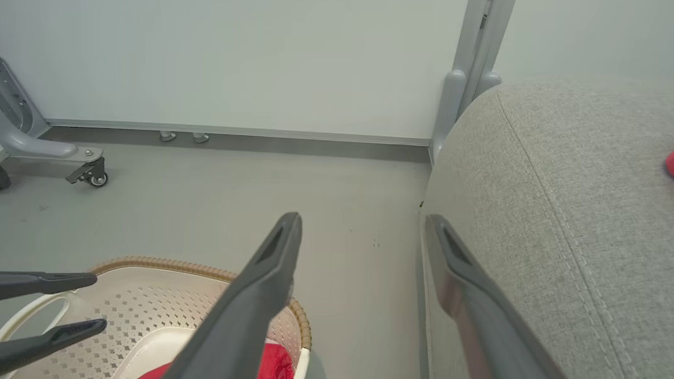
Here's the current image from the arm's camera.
**Question:** What is the distance between the camera and the spot at pixel (325, 187)? (in cm) Answer in a sentence.
**Answer:** I'd estimate 68.1 centimetres.

**Question:** If you measured straight from the spot at pixel (140, 259) to the spot at pixel (259, 338) with a ruler, what would you get? (in cm) Tell me briefly.
**Answer:** roughly 36.6 centimetres

**Question:** quick q: the spot at pixel (259, 338) under 3 centimetres from the cam?
**Answer:** no

**Question:** What depth does the camera see the spot at pixel (9, 97) at? (in cm) Answer in a sentence.
**Answer:** It's roughly 67.6 centimetres from the lens.

